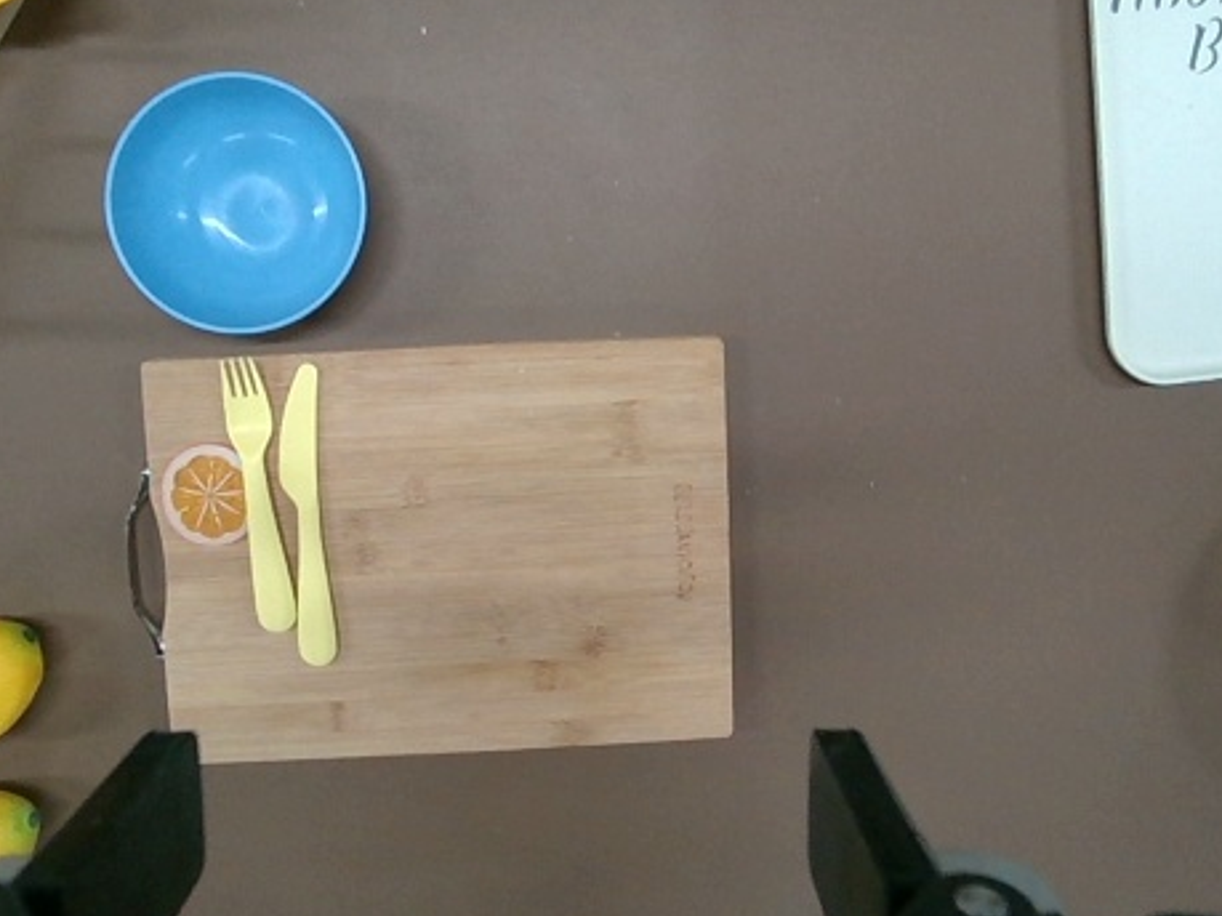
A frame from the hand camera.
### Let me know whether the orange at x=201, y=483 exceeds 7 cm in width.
no

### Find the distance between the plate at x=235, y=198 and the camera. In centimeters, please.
around 57.4 cm

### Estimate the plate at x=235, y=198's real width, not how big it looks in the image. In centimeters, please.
around 13.4 cm

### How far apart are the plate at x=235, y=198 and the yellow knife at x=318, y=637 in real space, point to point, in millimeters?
around 253 mm

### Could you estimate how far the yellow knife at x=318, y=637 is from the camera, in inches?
around 23.2 in

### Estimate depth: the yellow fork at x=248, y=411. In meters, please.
around 0.577 m

